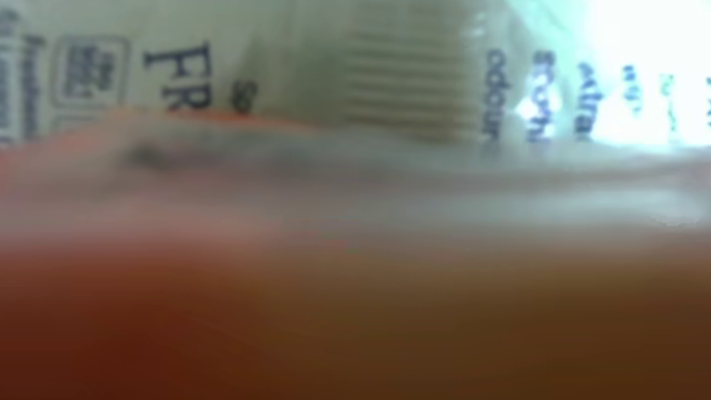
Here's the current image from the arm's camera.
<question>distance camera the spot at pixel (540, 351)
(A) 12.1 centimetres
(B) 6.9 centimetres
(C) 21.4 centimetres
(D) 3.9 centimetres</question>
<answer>B</answer>
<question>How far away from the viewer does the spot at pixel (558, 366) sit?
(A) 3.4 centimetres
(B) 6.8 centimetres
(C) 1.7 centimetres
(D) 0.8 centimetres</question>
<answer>B</answer>
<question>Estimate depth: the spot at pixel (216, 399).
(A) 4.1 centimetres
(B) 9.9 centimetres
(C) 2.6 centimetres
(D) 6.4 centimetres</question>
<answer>D</answer>
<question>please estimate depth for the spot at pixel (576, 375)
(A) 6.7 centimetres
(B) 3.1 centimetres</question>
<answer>A</answer>
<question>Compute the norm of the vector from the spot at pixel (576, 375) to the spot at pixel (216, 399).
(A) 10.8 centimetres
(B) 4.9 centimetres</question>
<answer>B</answer>
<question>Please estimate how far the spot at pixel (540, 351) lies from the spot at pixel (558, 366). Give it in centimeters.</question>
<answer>0.3 centimetres</answer>
